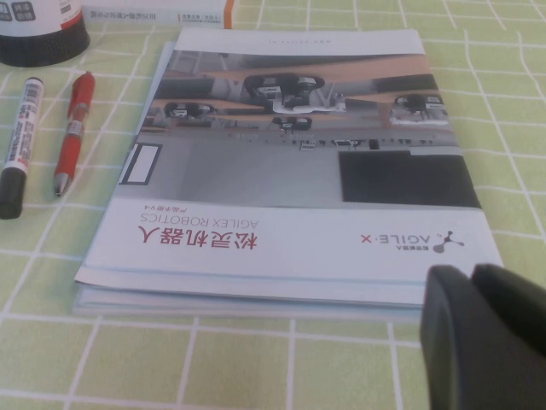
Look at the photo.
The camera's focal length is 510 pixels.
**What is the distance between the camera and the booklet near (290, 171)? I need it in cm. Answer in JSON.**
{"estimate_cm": 32.0}

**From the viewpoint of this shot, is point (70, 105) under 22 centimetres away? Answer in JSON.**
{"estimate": false}

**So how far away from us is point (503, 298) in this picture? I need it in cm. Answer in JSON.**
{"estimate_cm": 9.4}

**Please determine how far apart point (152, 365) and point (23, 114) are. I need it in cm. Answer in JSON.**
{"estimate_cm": 21.4}

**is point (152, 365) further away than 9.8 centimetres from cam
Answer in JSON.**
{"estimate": true}

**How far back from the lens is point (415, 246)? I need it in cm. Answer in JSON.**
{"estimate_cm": 27.5}

